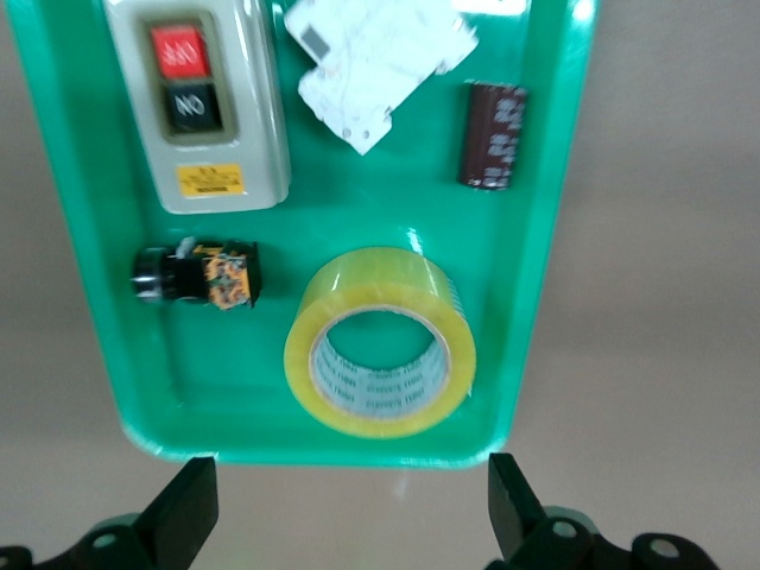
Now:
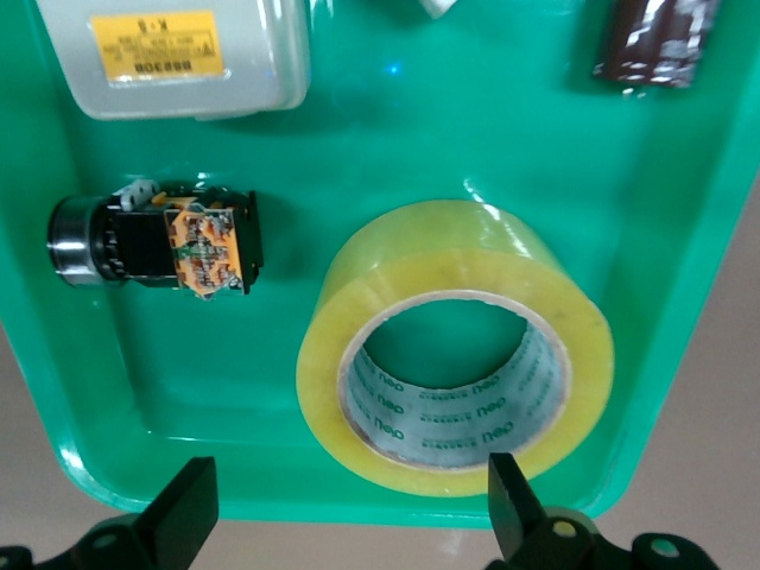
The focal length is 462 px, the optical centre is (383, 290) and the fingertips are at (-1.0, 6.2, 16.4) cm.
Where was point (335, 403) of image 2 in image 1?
[308, 375]
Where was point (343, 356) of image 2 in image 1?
[312, 345]
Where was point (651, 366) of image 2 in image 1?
[509, 351]
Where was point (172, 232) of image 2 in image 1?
[207, 270]
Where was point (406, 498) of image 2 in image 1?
[357, 441]
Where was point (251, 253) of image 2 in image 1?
[255, 282]
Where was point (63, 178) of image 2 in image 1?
[137, 235]
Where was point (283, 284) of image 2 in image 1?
[275, 300]
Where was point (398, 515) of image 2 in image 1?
[354, 459]
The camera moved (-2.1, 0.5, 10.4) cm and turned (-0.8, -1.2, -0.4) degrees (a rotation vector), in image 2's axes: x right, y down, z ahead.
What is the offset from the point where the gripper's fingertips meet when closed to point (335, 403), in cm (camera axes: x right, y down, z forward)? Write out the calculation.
In image 1: (308, 375)
Lens distortion: small
Corrected for the turn = (308, 375) rotated by (0.8, 1.2, 0.4) degrees = (318, 368)
Shift in y = 368 − 403 = -35 px
Pixels from centre = 368 − 290 = 78 px
Depth = (focal length × move down − pixels from centre × move ahead) / shift = (462 × 0.5 − 78 × 10.4) / (-35) = (231 − 811.2) / (-35) = -580.2 / (-35) = 16.6 cm
Right of the camera = (x − centre x) × depth / focal length = (335 − 383) × 16.6 / 462 = -1.7 cm
Down from the camera = (y − centre y) × depth / focal length = (403 − 290) × 16.6 / 462 = 4.1 cm
Offset = (right, down, depth) − fingertips = (-1.7, 4.1, 16.6) − (-1.0, 6.2, 16.4) = (-0.7, -2.1, 0.2) cm
Between the fingers? no
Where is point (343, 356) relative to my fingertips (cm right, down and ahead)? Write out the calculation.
In image 1: (312, 345)
Lens distortion: small
Corrected for the turn = (312, 345) rotated by (0.8, 1.2, 0.4) degrees = (322, 338)
Shift in x = 322 − 343 = -21 px
Pixels from centre = 322 − 383 = -61 px
Depth = (focal length × move right − pixels from centre × move ahead) / shift = (462 × (-2.1) − (-61) × 10.4) / (-21) = (-970.2 − (-634.4)) / (-21) = -335.8 / (-21) = 16.0 cm
Right of the camera = (x − centre x) × depth / focal length = (343 − 383) × 16.0 / 462 = -1.4 cm
Down from the camera = (y − centre y) × depth / focal length = (356 − 290) × 16.0 / 462 = 2.3 cm
Offset = (right, down, depth) − fingertips = (-1.4, 2.3, 16.0) − (-1.0, 6.2, 16.4) = (-0.4, -3.9, -0.4) cm
Between the fingers? no
